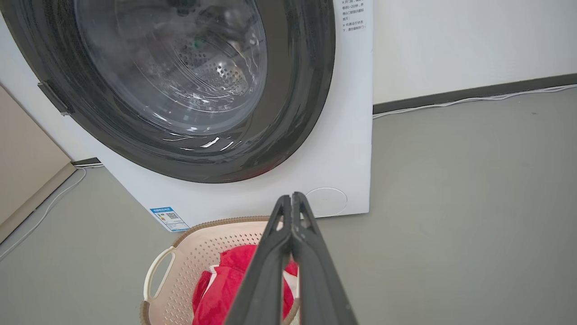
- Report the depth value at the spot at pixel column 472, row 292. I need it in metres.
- approximately 0.398 metres
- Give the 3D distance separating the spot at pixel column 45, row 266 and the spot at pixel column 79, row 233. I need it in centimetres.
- approximately 13.6 centimetres
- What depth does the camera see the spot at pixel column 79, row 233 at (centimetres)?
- approximately 77.0 centimetres
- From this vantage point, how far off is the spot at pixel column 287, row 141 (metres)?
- approximately 0.386 metres
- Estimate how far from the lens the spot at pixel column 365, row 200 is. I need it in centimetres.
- approximately 52.5 centimetres
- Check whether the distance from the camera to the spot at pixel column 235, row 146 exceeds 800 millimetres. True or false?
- false
